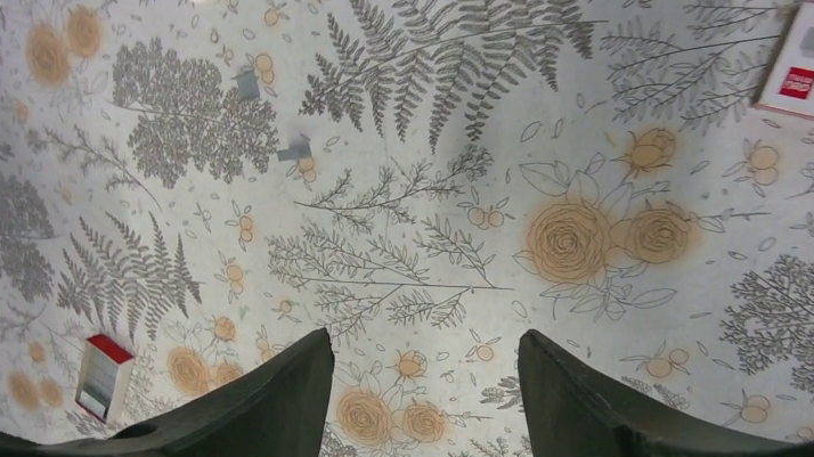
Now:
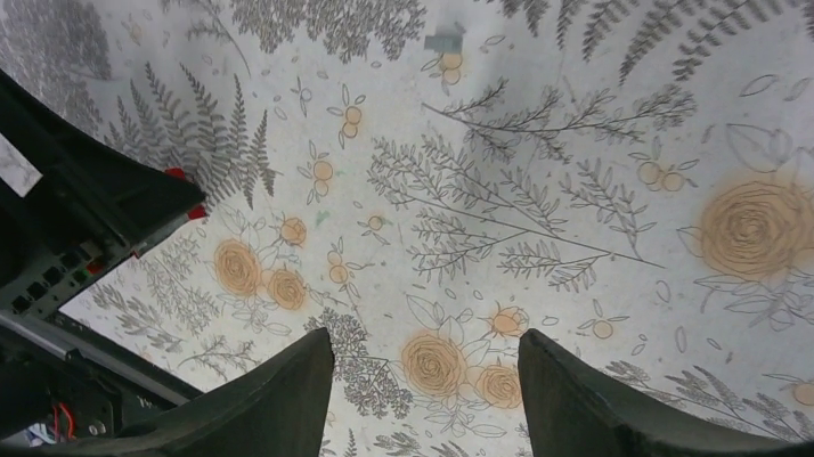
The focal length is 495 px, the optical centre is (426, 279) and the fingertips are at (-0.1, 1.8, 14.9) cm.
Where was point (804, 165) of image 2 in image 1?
[584, 184]
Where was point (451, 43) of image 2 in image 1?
[302, 151]
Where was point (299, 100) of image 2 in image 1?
[202, 221]
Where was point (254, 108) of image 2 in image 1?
[170, 235]
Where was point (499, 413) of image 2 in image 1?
[429, 447]
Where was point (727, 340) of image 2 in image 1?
[582, 337]
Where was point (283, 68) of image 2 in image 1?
[184, 198]
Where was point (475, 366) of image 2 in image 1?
[397, 410]
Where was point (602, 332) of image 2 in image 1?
[485, 355]
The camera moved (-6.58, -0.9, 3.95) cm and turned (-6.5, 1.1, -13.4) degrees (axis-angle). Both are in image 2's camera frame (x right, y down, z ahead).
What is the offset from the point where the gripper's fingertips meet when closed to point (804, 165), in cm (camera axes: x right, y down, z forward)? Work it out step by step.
In image 1: (584, 184)
Lens distortion: small
Without the rotation = (584, 184) rotated by (6.5, -1.1, 13.4) degrees = (602, 165)
Shift in x = 602 - 804 = -202 px
Pixels from centre = 602 - 426 = 176 px
Depth = (focal length · move right - pixels from centre · move ahead) / shift = (495 · (-6.58) - 176 · 3.95) / (-202) = (-3257.1 - 695.2) / (-202) = -3952.3 / (-202) = 19.6 cm
Right of the camera ≈ 15.2 cm
Down from the camera ≈ -4.6 cm
Offset = (right, down, depth) - fingertips = (15.2, -4.6, 19.6) - (-0.1, 1.8, 14.9) = (15.3, -6.4, 4.7) cm
Is that point where the fingertips would close? no
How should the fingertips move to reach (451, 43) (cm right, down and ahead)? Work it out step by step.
In image 1: (302, 151)
Lens distortion: small
Without the rotation = (302, 151) rotated by (6.5, -1.1, 13.4) degrees = (328, 61)
Shift in x = 328 - 451 = -123 px
Pixels from centre = 328 - 426 = -98 px
Depth = (focal length · move right - pixels from centre · move ahead) / shift = (495 · (-6.58) - (-98) · 3.95) / (-123) = (-3257.1 - (-387.1)) / (-123) = -2870 / (-123) = 23.3 cm
Right of the camera = (x - centre x) · depth / focal length = (451 - 426) · 23.3 / 495 = 1.2 cm
Down from the camera = (y - centre y) · depth / focal length = (43 - 279) · 23.3 / 495 = -11.1 cm
Offset = (right, down, depth) - fingertips = (1.2, -11.1, 23.3) - (-0.1, 1.8, 14.9) = (1.3, -12.9, 8.4) cm
Is that point where the fingertips would close? no
